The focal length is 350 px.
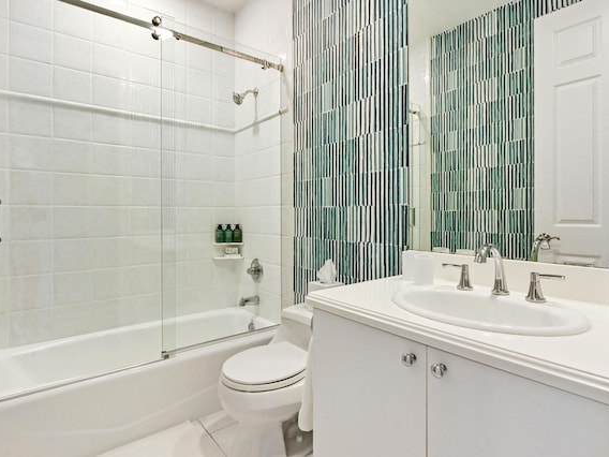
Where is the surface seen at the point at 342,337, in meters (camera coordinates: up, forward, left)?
(-0.30, 0.96, -0.11)

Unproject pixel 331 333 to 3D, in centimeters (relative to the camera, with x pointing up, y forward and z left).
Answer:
(-30, 100, -8)

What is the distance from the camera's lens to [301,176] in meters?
2.05

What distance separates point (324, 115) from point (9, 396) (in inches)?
74.6

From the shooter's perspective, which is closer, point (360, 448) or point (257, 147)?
point (360, 448)

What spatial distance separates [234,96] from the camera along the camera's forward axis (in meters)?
2.28

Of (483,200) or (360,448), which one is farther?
(483,200)

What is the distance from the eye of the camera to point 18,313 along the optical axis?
1.80 m

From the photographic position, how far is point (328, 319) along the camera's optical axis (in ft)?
3.33

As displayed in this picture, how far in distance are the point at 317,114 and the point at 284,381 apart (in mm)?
1374

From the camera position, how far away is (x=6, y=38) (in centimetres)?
176

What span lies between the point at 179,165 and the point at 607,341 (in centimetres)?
205

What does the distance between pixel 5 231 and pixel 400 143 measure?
199 centimetres

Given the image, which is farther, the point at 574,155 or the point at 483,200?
the point at 483,200

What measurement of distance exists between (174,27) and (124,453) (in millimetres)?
2234

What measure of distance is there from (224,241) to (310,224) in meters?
0.67

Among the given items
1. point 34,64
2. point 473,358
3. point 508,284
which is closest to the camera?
point 473,358

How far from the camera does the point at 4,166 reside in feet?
5.71

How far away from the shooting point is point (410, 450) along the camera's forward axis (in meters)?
0.78

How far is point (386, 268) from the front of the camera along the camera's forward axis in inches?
61.9

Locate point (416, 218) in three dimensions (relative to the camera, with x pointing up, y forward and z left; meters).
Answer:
(0.04, 1.45, -0.47)

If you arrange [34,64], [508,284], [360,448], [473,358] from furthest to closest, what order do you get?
[34,64]
[508,284]
[360,448]
[473,358]

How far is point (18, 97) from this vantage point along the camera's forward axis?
177 cm
